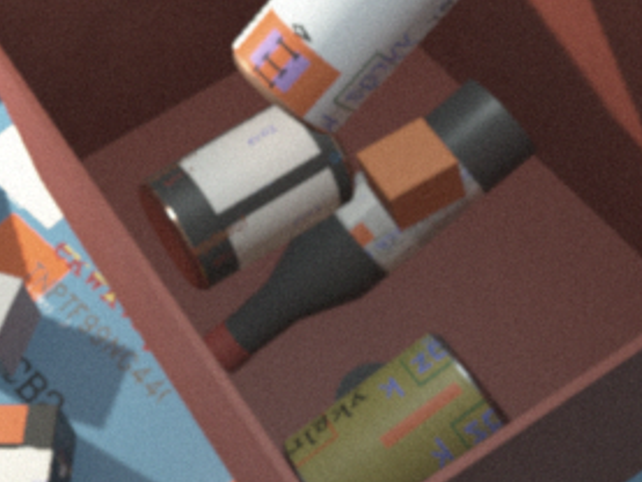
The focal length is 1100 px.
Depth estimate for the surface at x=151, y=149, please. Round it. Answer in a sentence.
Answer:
The camera is 32in from the surface at x=151, y=149.
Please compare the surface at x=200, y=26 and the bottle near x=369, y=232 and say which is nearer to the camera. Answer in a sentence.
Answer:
It's the bottle near x=369, y=232.
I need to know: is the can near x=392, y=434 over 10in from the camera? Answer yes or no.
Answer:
yes
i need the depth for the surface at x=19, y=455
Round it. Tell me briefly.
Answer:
25in from the camera.
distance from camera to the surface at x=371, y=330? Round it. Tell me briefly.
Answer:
29in, roughly.
